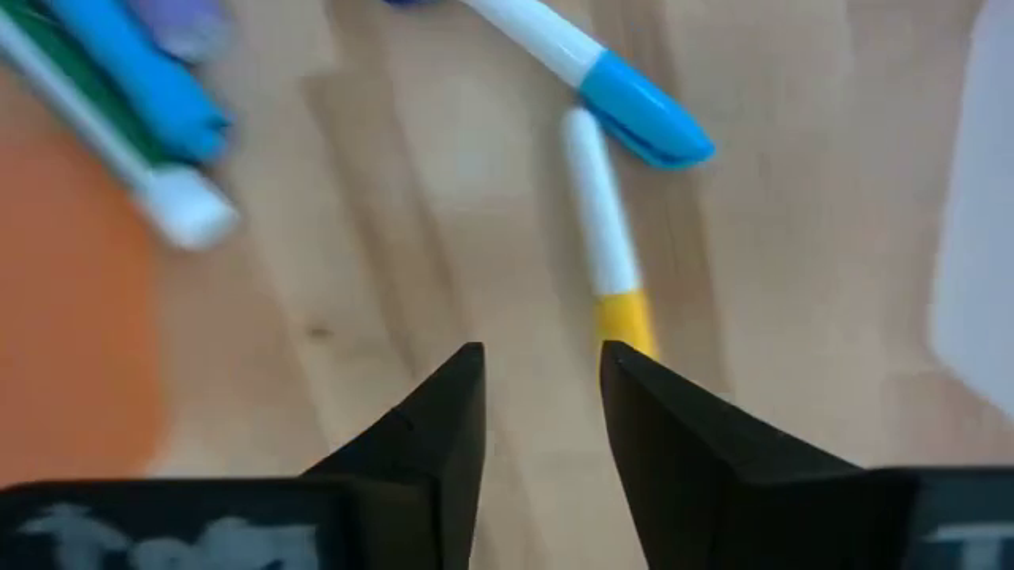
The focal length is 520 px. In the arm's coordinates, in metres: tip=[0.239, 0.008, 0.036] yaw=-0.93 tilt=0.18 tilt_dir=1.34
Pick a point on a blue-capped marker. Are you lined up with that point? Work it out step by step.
Blue-capped marker: at (610, 87)
Going straight down, the gripper lands at: (556, 310)
Gap right in the image ≈ 0.012 m
Gap up in the image ≈ 0.062 m
Image right, in the arm's axes = (cos(yaw), sin(yaw)) = (cos(-0.93), sin(-0.93)) = (0.598, -0.802)
Image up, in the arm's axes = (-sin(yaw), cos(yaw)) = (0.802, 0.598)
Move = gap right * image right + gap up * image up = 0.012 * (0.598, -0.802) + 0.062 * (0.802, 0.598) = (0.057, 0.027) m
Target = tip + move = (0.239, 0.008) + (0.057, 0.027) = (0.296, 0.035) m
Distance to move = sqrt(0.057^2 + 0.027^2) = 0.063 m
Lined up (within 0.02 m)? 0.063 >= 0.02, so no
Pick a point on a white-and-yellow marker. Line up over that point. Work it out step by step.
White-and-yellow marker: at (604, 238)
Going straight down, the gripper lands at: (556, 310)
Gap right in the image ≈ 0.013 m
Gap up in the image ≈ 0.023 m
Image right, in the arm's axes = (cos(yaw), sin(yaw)) = (cos(-0.93), sin(-0.93)) = (0.598, -0.802)
Image up, in the arm's axes = (-sin(yaw), cos(yaw)) = (0.802, 0.598)
Move = gap right * image right + gap up * image up = 0.013 * (0.598, -0.802) + 0.023 * (0.802, 0.598) = (0.026, 0.003) m
Target = tip + move = (0.239, 0.008) + (0.026, 0.003) = (0.265, 0.011) m
Distance to move = sqrt(0.026^2 + 0.003^2) = 0.026 m
Already lined up (within 0.02 m)? 0.026 >= 0.02, so no
